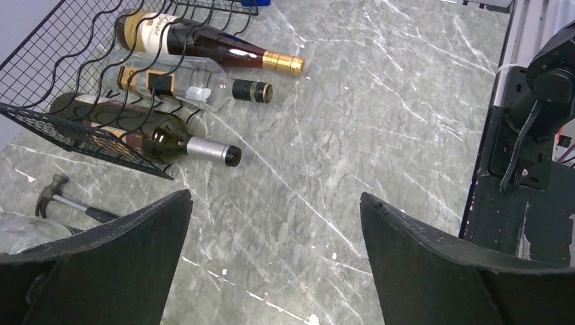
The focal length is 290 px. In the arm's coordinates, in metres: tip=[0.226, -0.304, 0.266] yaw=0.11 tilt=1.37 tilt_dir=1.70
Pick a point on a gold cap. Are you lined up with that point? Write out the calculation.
Gold cap: at (278, 62)
Where the gripper would land if lowered vertically: (301, 270)
Gap right in the image ≈ -0.028 m
Gap up in the image ≈ 0.301 m
Image right, in the arm's axes = (cos(yaw), sin(yaw)) = (cos(0.11), sin(0.11)) = (0.994, 0.110)
Image up, in the arm's axes = (-sin(yaw), cos(yaw)) = (-0.110, 0.994)
Move = gap right × image right + gap up × image up = -0.028 × (0.994, 0.110) + 0.301 × (-0.110, 0.994) = (-0.061, 0.296) m
New position = tip + move = (0.226, -0.304) + (-0.061, 0.296) = (0.165, -0.008) m
Length of the move = √((-0.061)² + 0.296²) = 0.302 m
Lined up (within 0.02 m)? 0.302 ≥ 0.02, so no
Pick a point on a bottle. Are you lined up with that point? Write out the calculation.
Bottle: at (162, 141)
Where the gripper would land if lowered vertically: (301, 270)
Gap right in the image ≈ -0.180 m
Gap up in the image ≈ 0.154 m
Image right, in the arm's axes = (cos(yaw), sin(yaw)) = (cos(0.11), sin(0.11)) = (0.994, 0.110)
Image up, in the arm's axes = (-sin(yaw), cos(yaw)) = (-0.110, 0.994)
Move = gap right × image right + gap up × image up = -0.180 × (0.994, 0.110) + 0.154 × (-0.110, 0.994) = (-0.196, 0.133) m
New position = tip + move = (0.226, -0.304) + (-0.196, 0.133) = (0.030, -0.171) m
Length of the move = √((-0.196)² + 0.133²) = 0.237 m
Lined up (within 0.02 m)? 0.237 ≥ 0.02, so no
